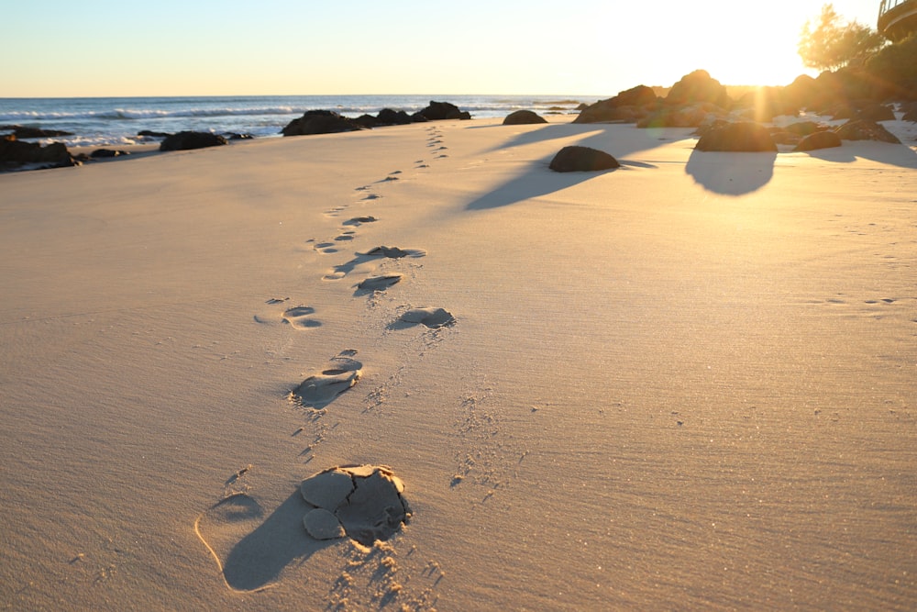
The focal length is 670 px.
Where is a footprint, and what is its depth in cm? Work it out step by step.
Location: (255, 539)
Edge pixels: (197, 536), (326, 544)
Size in pixels = √((326 − 197)² + (544 − 536)²) = 129 px
True size ≈ 17.0 cm
Depth = focal length × true size ÷ size in pixels = 670 × 17.0 ÷ 129 = 88.3 cm
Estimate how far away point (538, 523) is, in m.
0.885
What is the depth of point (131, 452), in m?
1.007
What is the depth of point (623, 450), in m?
0.985
